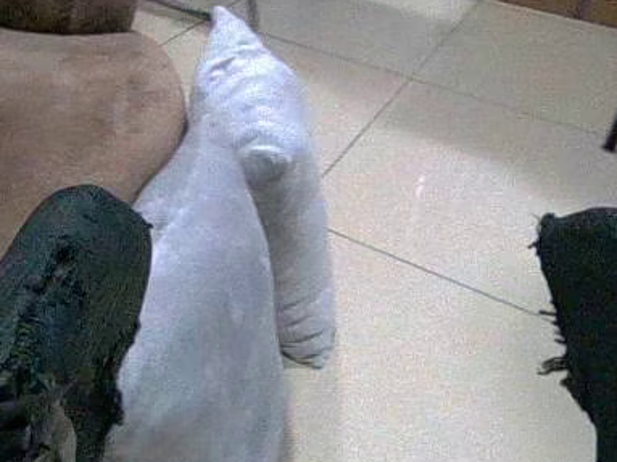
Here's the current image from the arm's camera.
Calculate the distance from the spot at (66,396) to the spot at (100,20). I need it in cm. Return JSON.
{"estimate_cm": 74.2}
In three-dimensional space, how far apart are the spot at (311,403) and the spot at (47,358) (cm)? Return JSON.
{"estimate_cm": 78.3}
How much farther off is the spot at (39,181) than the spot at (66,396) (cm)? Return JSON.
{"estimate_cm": 44.4}
